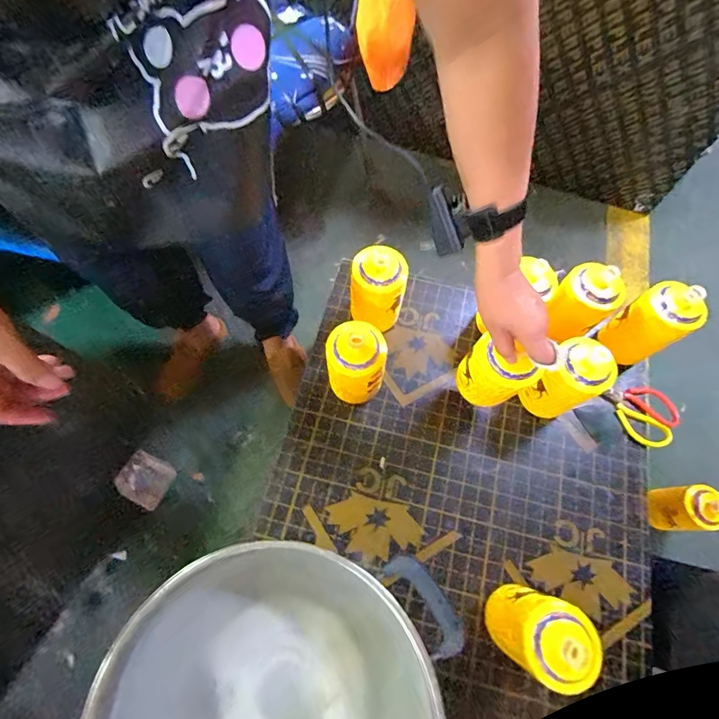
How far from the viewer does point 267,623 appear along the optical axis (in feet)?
1.69

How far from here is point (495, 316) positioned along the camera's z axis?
0.48m

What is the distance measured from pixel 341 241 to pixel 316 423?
80.3 centimetres

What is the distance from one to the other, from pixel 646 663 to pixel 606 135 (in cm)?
131.6

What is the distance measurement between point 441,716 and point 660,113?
1.43 metres

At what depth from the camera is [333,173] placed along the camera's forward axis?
4.330 ft

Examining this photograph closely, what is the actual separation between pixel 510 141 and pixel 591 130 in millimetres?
1154

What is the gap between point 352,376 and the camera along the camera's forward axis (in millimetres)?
585

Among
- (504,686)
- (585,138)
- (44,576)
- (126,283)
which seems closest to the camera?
(504,686)

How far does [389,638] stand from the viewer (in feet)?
1.62

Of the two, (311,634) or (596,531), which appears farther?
(596,531)

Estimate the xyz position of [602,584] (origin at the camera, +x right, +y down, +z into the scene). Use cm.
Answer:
(37.7, 34.9, 63.1)

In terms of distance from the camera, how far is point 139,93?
409 mm

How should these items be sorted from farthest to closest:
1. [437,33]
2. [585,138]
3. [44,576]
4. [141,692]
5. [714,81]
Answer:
[585,138]
[714,81]
[44,576]
[141,692]
[437,33]

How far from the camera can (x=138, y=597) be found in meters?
0.91

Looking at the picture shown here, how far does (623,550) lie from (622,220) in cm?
110.1

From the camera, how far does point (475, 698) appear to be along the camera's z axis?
0.58 meters

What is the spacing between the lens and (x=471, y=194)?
40.1cm

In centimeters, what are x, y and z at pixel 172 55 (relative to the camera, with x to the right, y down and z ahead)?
(-18.2, -29.7, 39.7)

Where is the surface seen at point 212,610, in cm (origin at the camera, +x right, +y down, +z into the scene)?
(-20.2, 34.5, 56.1)

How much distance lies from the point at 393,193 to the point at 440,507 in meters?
1.00

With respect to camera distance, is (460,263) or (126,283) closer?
(126,283)

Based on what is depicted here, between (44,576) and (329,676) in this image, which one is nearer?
(329,676)
